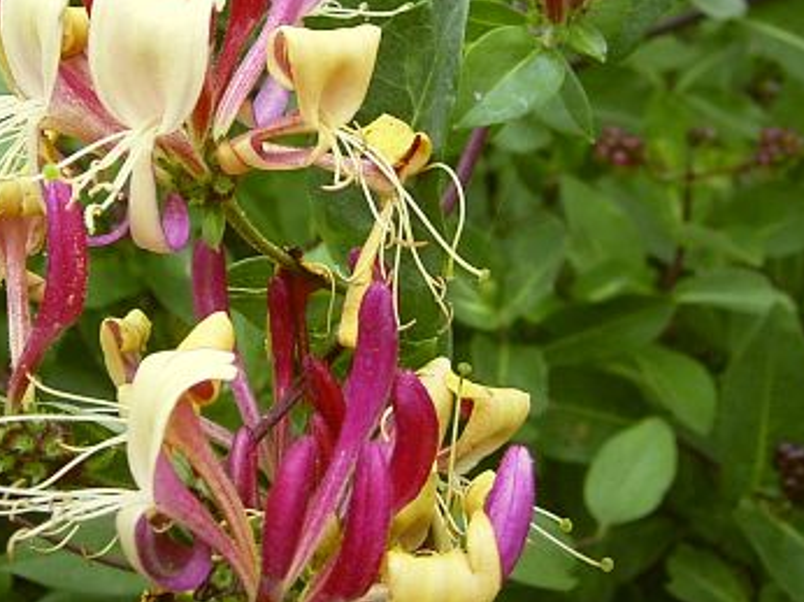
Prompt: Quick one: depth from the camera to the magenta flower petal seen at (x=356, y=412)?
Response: roughly 0.358 meters

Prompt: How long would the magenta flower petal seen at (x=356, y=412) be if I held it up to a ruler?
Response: roughly 0.046 meters

